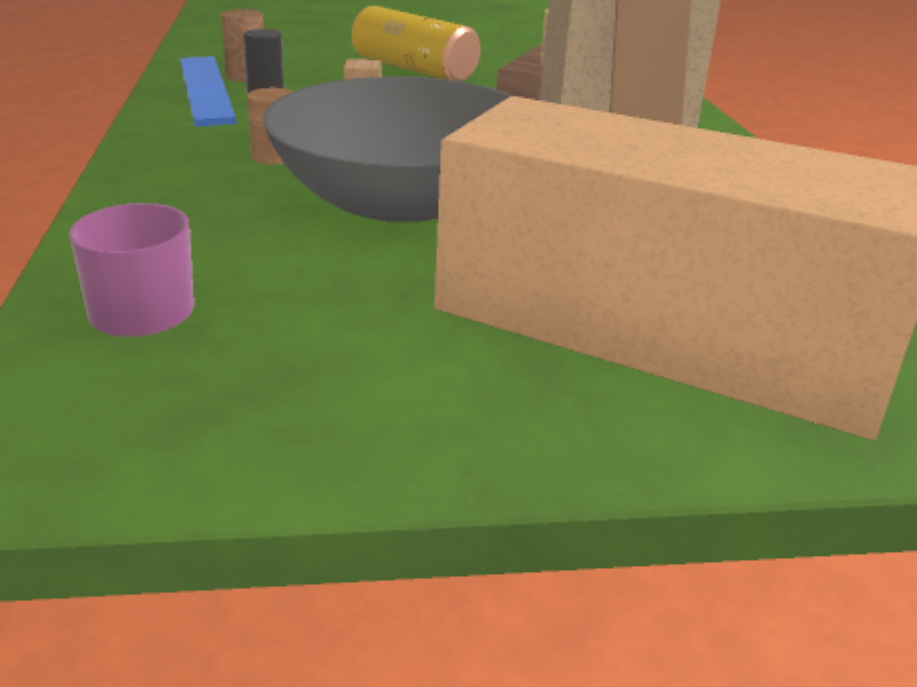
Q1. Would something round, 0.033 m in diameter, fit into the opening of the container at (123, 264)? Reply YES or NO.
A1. YES.

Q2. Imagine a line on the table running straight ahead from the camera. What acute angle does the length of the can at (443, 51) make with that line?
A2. 51°.

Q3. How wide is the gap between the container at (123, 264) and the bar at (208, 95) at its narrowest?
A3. 0.267 m.

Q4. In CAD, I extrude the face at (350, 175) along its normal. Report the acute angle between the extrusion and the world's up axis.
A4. 68°.

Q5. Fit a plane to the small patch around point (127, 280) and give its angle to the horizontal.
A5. 88°.

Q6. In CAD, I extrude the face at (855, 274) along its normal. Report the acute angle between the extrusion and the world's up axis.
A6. 90°.

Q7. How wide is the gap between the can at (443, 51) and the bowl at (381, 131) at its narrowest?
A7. 0.177 m.

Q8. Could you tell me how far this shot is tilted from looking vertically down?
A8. 57°.

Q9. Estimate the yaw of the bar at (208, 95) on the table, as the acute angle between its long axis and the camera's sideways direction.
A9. 71°.

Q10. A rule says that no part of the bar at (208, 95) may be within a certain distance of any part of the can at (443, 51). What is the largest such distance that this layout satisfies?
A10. 0.139 m.

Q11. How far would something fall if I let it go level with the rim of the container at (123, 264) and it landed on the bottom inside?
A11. 0.046 m.

